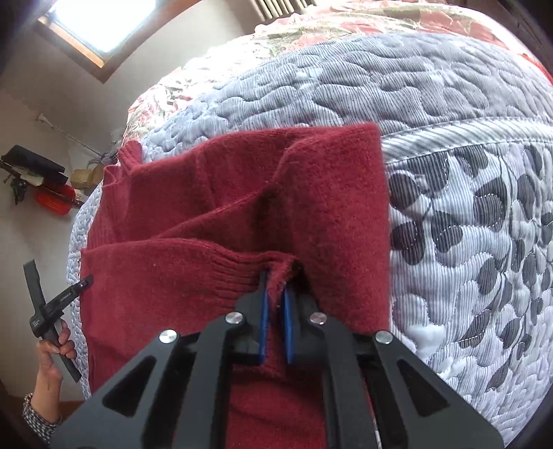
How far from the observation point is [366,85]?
103 mm

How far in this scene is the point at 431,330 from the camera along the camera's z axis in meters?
0.081

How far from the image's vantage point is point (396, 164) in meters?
0.096

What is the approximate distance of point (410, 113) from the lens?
91 millimetres

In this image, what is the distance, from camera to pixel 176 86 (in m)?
0.804

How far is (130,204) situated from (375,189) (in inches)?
8.57

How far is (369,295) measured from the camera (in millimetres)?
79

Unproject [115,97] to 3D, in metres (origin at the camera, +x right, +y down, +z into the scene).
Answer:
(-1.514, -1.231, 1.292)

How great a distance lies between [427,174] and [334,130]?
0.177 feet

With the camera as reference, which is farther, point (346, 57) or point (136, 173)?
point (136, 173)

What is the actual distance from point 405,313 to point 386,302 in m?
0.022

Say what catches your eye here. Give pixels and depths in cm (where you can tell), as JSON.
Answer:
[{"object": "sweater", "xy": [339, 207], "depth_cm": 8.0}, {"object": "grey leaf-print quilt", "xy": [477, 225]}, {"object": "ribbed cuff", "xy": [238, 273], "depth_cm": 12.0}]

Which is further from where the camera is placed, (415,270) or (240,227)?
(240,227)

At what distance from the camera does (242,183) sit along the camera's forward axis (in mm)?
126

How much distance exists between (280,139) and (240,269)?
0.077 m

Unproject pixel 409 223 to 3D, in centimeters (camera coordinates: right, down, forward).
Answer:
(6.6, -0.3, 9.2)

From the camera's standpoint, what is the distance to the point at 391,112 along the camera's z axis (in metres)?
0.097

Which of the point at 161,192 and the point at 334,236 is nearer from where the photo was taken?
the point at 334,236
